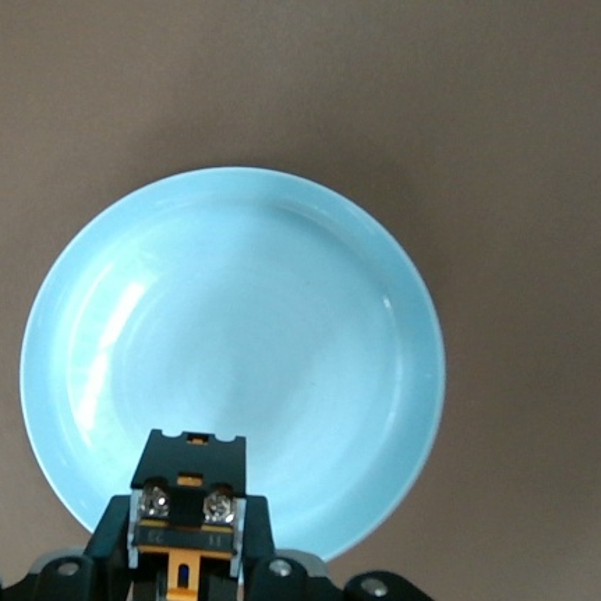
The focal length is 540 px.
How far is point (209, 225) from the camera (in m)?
0.24
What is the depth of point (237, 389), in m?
0.25
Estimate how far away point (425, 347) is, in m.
0.24
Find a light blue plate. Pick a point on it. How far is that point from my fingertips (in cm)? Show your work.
Where the fingertips would meet: at (186, 545), depth ≈ 16.4 cm
Light blue plate: at (233, 300), depth ≈ 24.3 cm
Ahead = object depth - fingertip depth = 24.3 - 16.4 = 7.9 cm
Right of the fingertips ≈ 1.6 cm
Down from the fingertips ≈ -8.0 cm
Straight-line distance = √(ahead² + right² + down²) = √(7.9² + 1.6² + (-8.0)²) = 11.4 cm
